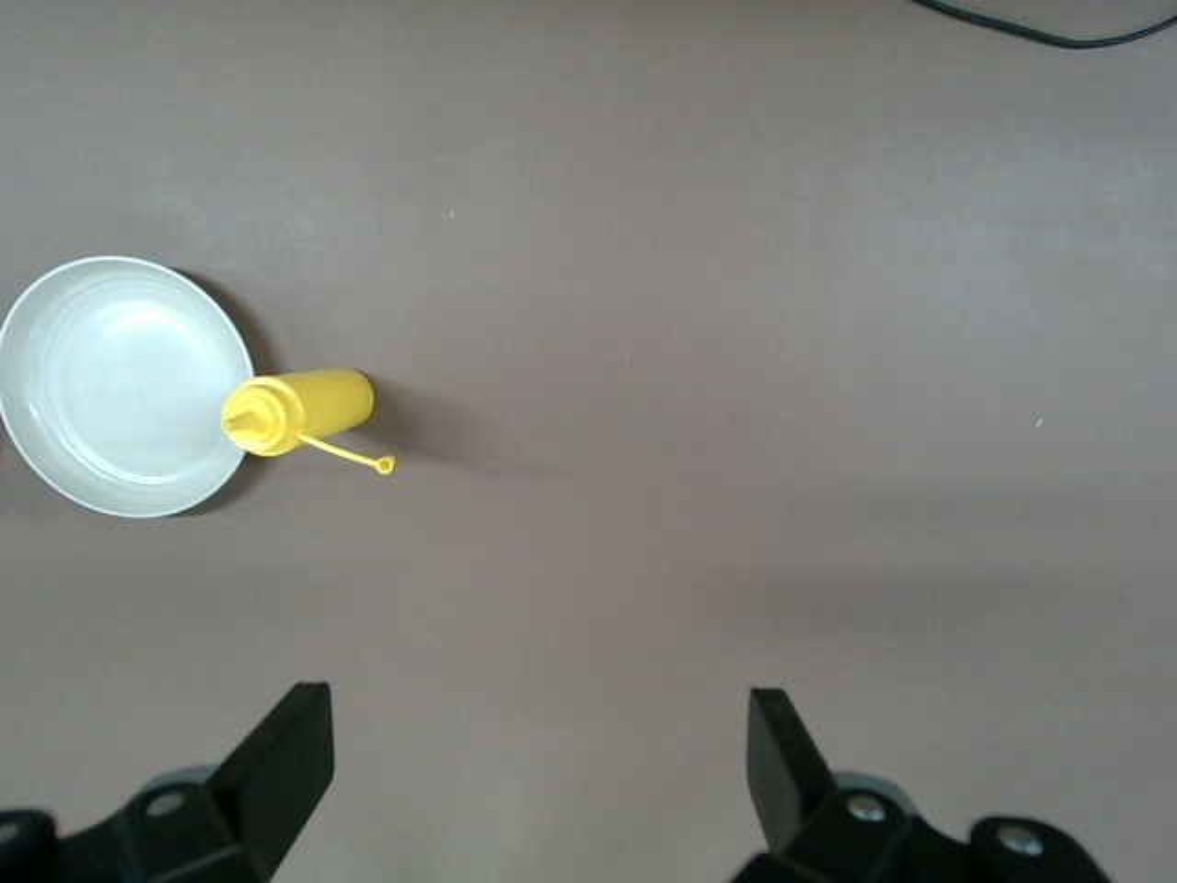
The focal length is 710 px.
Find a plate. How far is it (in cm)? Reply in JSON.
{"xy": [124, 359], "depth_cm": 54.8}
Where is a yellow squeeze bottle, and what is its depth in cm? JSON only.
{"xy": [271, 414], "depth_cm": 40.9}
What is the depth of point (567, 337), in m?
0.545
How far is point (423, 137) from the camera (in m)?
0.523
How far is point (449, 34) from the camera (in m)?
0.511
